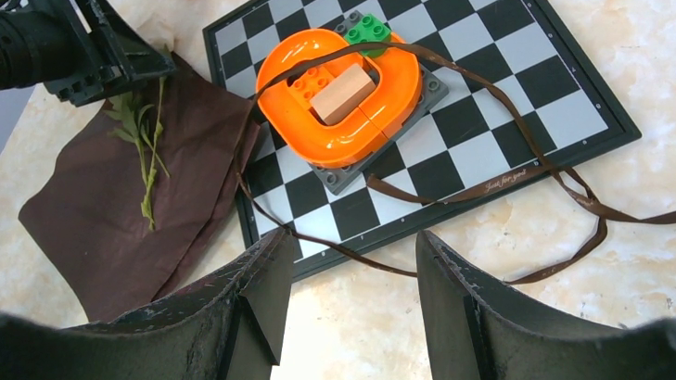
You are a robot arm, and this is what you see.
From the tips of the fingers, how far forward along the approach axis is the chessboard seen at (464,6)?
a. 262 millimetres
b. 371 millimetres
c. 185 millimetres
a

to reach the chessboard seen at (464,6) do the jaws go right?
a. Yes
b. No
a

